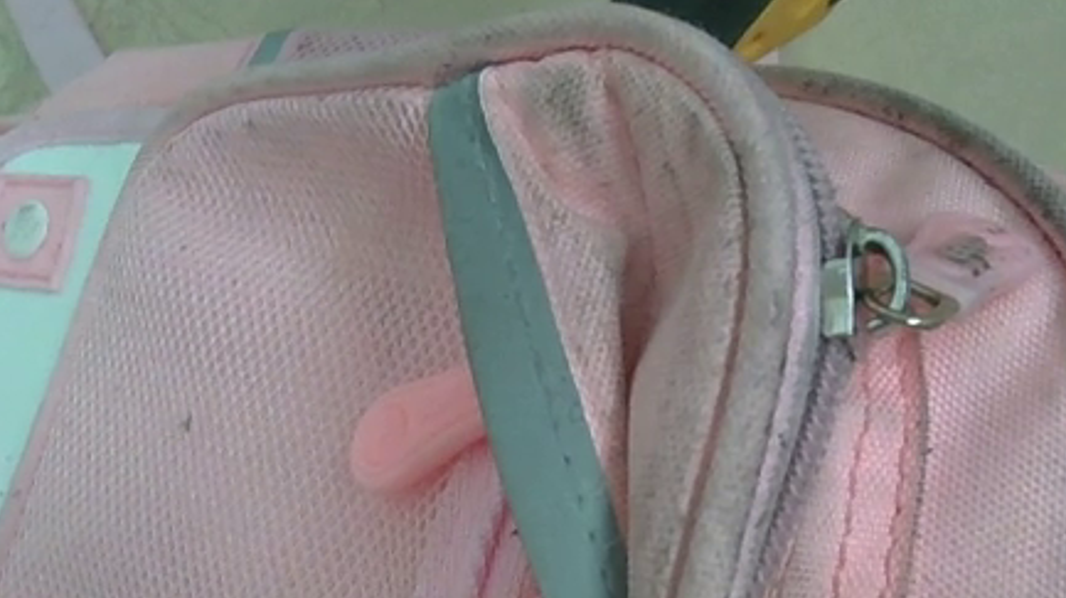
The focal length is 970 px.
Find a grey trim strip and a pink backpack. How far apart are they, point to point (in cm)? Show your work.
Grey trim strip: at (547, 461), depth ≈ 9.9 cm
Pink backpack: at (902, 456), depth ≈ 11.8 cm
Offset in the image plane ≈ 4.1 cm
Depth offset = 11.8 - 9.9 = 1.9 cm
Straight-line distance = sqrt(offset in the image plane^2 + depth offset^2) = sqrt(4.1^2 + 1.9^2) = 4.5 cm
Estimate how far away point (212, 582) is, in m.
0.140
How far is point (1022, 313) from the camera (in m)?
0.121
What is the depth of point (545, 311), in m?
0.107
